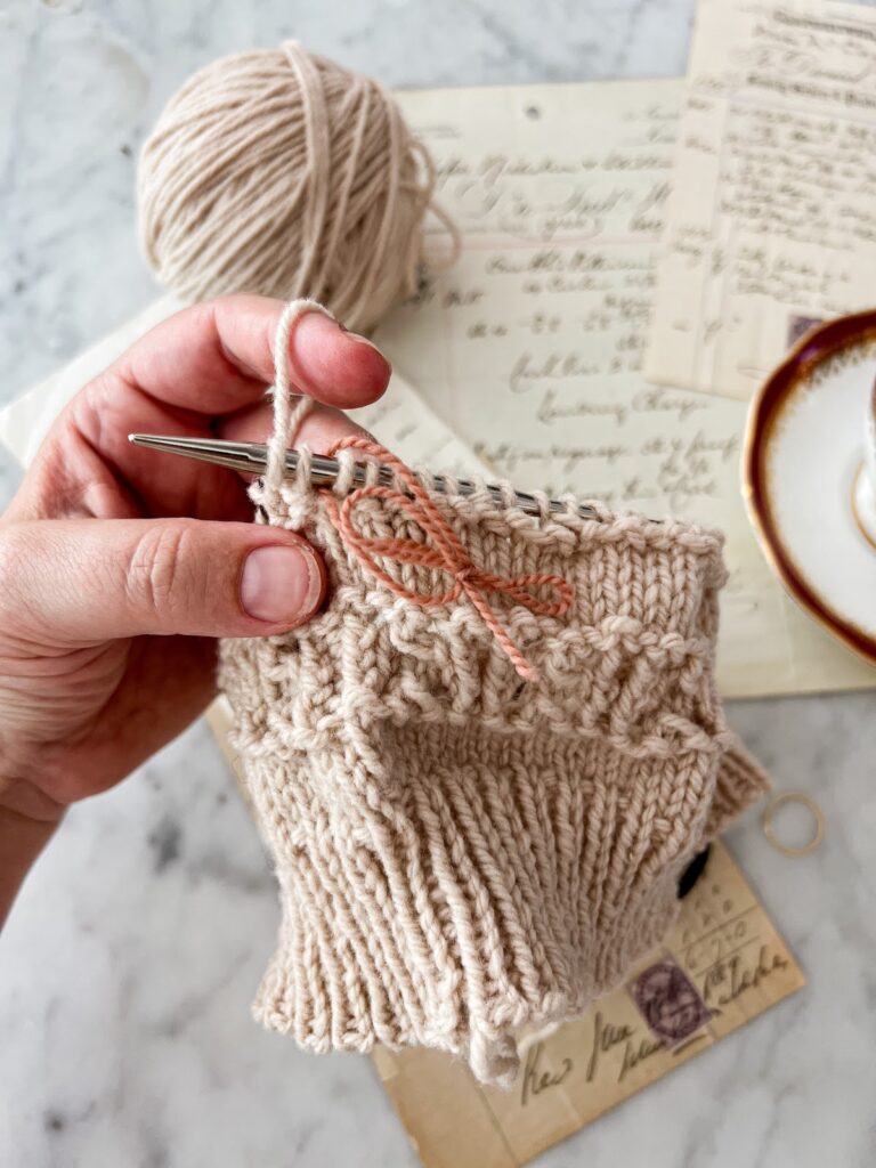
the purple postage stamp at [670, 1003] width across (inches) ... 0.8
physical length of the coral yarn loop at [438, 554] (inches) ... 2.2
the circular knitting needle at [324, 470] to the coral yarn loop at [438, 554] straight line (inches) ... 1.1
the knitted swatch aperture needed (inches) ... 4.1
